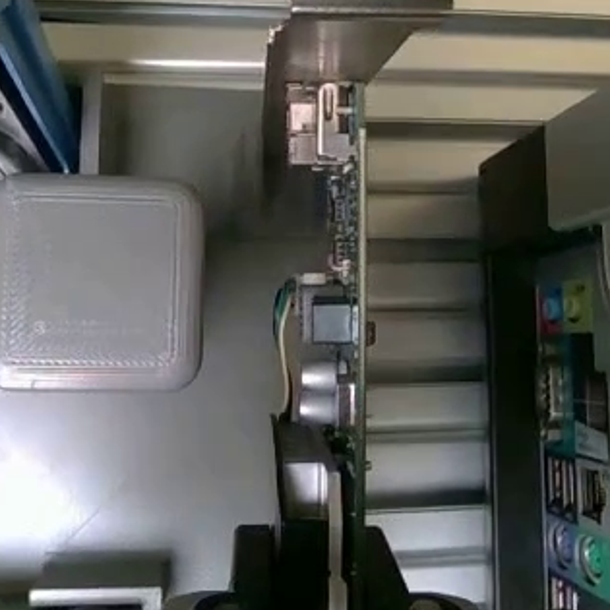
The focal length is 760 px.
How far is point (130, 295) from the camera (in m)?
0.098
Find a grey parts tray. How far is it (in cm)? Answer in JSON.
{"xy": [91, 285], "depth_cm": 9.8}
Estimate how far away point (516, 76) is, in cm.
26.6
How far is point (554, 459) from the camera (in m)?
0.224
